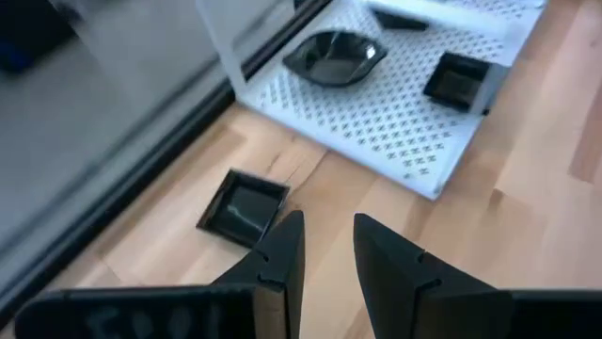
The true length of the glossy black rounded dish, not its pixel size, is 10.5 centimetres.
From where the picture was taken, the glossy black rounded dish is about 32.7 centimetres away.
